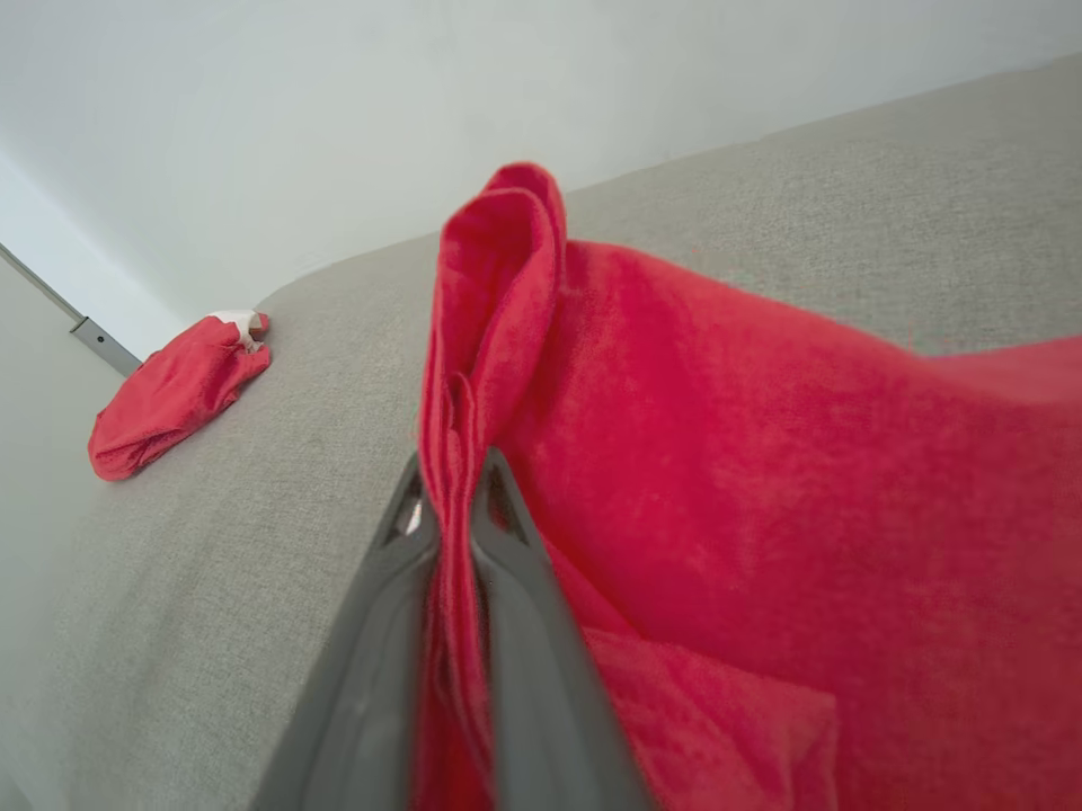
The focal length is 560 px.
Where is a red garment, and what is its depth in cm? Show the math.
Pixel: (183, 386)
Opposite edges: (89, 454), (240, 344)
Apparent span = √((240 - 89)² + (454 - 344)²) = 187 px
Physical span ≈ 15.1 cm
Depth = focal length × physical span / apparent span = 560 × 15.1 / 187 = 45.2 cm
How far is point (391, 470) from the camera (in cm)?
25.9
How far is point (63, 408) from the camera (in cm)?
101.3
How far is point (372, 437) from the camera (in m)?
0.284
